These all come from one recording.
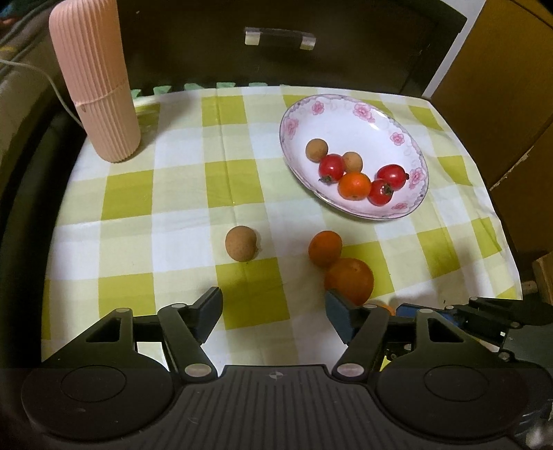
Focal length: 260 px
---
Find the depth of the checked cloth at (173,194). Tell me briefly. 0.240 meters, roughly.
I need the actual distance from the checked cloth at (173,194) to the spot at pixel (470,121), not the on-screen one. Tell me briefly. Straight line: 0.930 meters.
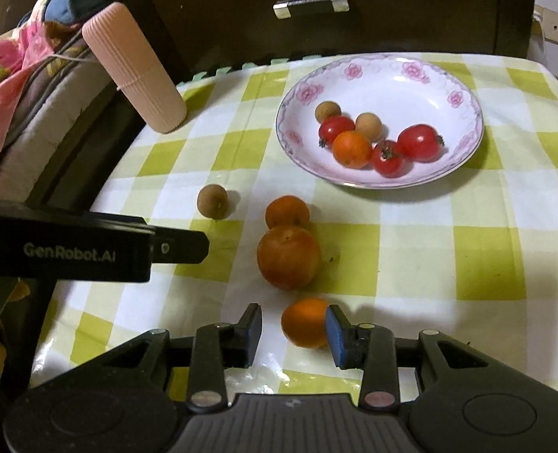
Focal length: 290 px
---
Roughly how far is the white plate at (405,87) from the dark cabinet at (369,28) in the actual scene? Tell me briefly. They're about 0.110 meters apart.
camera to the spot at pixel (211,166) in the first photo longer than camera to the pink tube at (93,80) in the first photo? Yes.
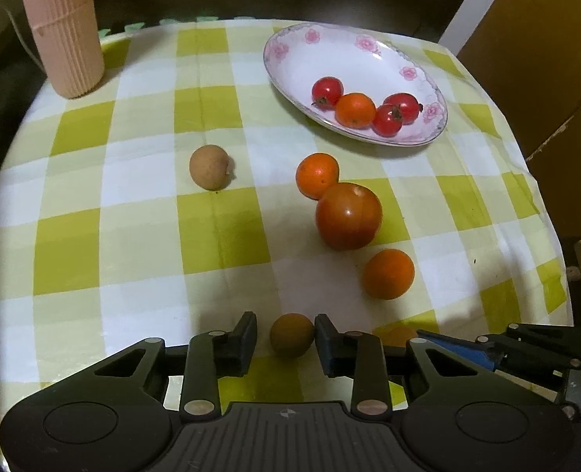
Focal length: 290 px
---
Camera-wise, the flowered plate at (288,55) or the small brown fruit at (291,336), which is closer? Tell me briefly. The small brown fruit is nearer.
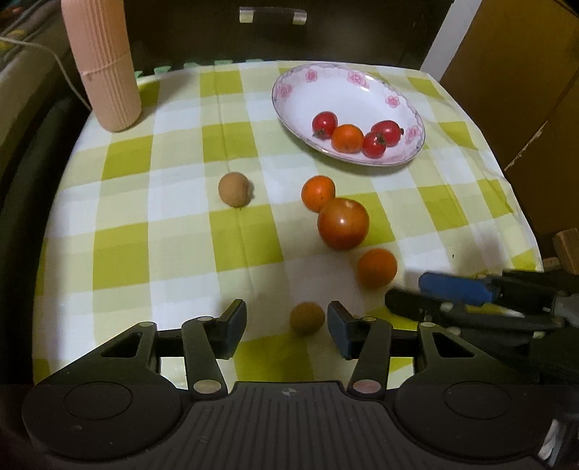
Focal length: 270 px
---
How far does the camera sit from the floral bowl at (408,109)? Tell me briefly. About 0.290 meters.
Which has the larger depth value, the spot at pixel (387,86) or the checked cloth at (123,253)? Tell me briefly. The spot at pixel (387,86) is the farther one.
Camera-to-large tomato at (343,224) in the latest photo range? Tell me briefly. It's about 0.206 meters away.
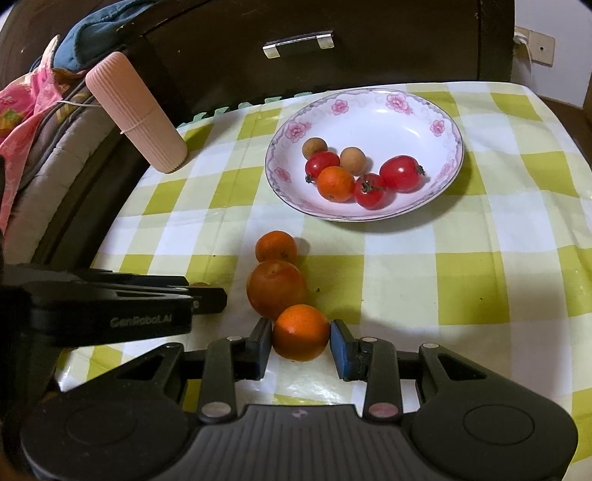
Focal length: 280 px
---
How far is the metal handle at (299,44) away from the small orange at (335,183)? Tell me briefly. About 0.211 meters apart.
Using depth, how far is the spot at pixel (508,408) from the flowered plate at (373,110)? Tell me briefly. Approximately 0.305 meters.
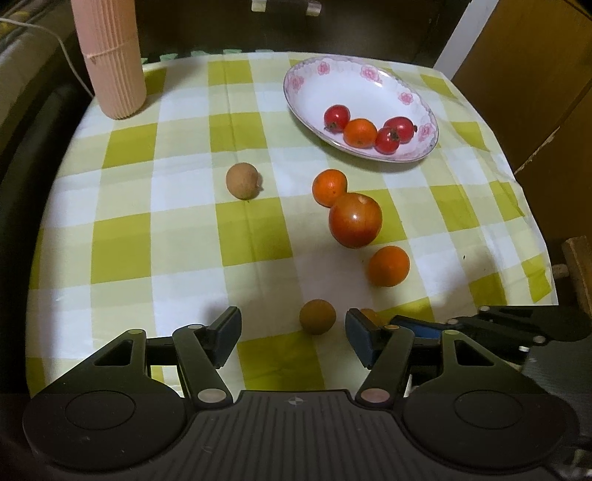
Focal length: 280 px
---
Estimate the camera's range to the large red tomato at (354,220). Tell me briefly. I'd say 0.203 meters.
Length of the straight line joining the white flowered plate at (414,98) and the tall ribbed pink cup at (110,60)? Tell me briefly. Straight line: 0.346 meters.
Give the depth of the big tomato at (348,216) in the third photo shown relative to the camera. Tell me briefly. Estimated at 0.172 meters.
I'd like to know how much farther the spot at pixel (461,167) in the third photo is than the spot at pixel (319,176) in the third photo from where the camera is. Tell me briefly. Just about 0.075 meters.
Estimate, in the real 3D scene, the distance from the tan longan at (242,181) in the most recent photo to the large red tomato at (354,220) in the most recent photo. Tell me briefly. Somewhere around 0.092 meters.
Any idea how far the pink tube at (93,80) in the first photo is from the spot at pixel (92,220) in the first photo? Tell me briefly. It comes to 0.134 meters.
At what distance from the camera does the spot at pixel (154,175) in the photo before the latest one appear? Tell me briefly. Roughly 0.379 meters.
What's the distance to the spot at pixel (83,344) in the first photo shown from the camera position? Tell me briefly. I'd estimate 0.061 meters.
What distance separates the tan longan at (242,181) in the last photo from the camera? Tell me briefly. Depth: 0.212 meters.
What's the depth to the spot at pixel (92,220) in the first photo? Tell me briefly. Roughly 0.210 meters.
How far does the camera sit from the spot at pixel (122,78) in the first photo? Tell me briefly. It's about 0.168 meters away.
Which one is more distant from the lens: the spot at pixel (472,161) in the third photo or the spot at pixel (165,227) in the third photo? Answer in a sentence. The spot at pixel (472,161) in the third photo sits farther back.
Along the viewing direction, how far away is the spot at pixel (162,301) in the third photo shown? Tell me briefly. Approximately 0.159 meters.
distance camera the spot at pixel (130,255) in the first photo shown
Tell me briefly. It's 0.206 meters away.
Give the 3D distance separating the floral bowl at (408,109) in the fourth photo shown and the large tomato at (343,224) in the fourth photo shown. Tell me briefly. Roughly 0.211 meters in a straight line.
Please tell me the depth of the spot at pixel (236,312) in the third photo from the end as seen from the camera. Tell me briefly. It's 0.128 meters away.
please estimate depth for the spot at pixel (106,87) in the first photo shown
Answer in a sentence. The spot at pixel (106,87) in the first photo shown sits about 0.157 meters away.
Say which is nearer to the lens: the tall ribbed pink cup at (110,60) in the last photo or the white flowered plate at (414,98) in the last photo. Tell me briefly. Pretty sure it's the tall ribbed pink cup.
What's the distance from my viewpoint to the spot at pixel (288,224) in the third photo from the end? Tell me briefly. About 0.237 meters.
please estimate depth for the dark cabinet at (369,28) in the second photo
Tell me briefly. 0.293 meters, roughly.
